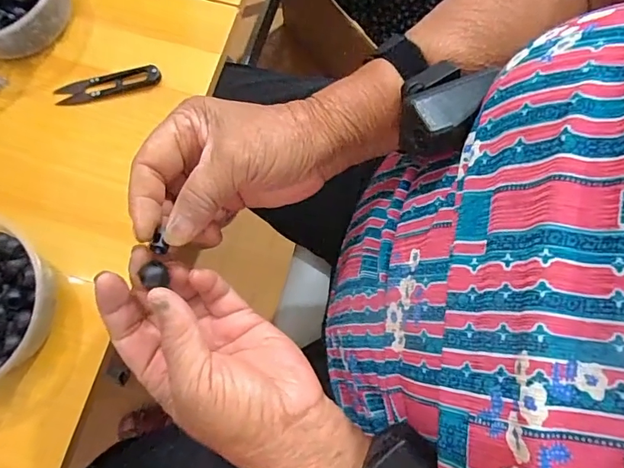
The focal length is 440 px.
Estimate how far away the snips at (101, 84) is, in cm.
42.5
